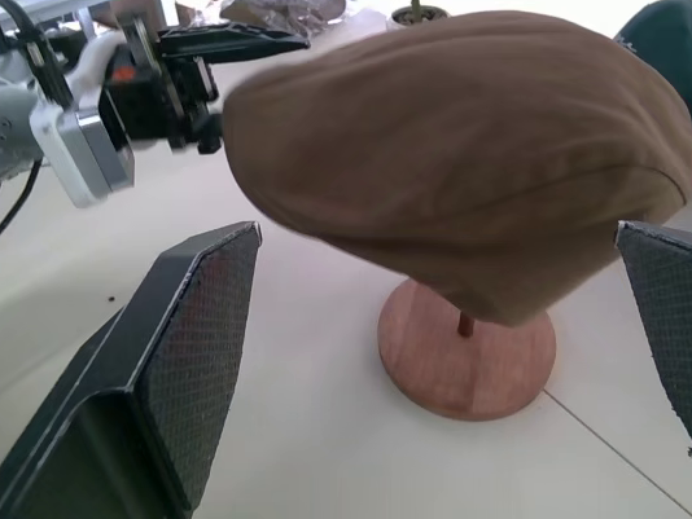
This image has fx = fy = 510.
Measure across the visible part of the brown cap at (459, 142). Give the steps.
Real size ≈ 14.7 cm
Edges: (399, 272), (522, 11)
Apparent size = √((522 - 399)² + (272 - 11)²) = 289 px
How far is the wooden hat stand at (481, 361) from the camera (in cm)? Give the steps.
Real size ≈ 13.4 cm
Edges: (377, 337), (548, 377)
Apparent size = √((548 - 377)² + (377 - 337)²) = 176 px
Depth = focal length · real size / apparent size = 510 · 13.4 / 176 = 38.8 cm
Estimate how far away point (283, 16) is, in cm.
87.2
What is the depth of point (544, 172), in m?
0.20
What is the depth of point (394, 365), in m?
0.39
